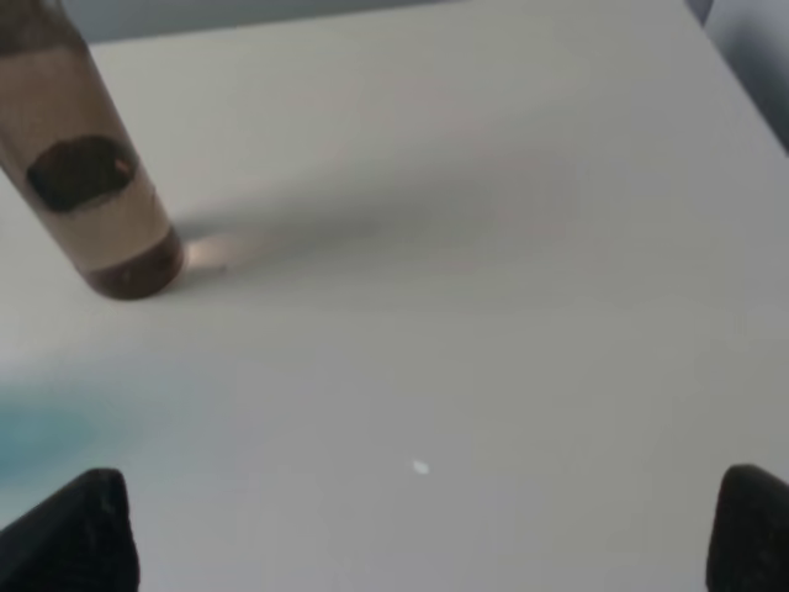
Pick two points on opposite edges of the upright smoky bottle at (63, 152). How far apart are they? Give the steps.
True span ≈ 5.5 cm
Endpoints: (10, 178), (122, 125)
Span in pixels = sqrt((122 - 10)^2 + (178 - 125)^2) = 124 px
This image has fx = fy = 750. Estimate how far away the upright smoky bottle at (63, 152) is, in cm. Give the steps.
Depth = focal length * true span / span in pixels = 750 * 5.5 / 124 = 33.3 cm
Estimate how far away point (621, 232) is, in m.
0.444
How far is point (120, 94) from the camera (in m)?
0.519
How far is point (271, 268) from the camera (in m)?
0.436
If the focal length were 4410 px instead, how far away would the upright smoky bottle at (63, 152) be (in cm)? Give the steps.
Depth = focal length * true span / span in pixels = 4410 * 5.5 / 124 = 195.6 cm
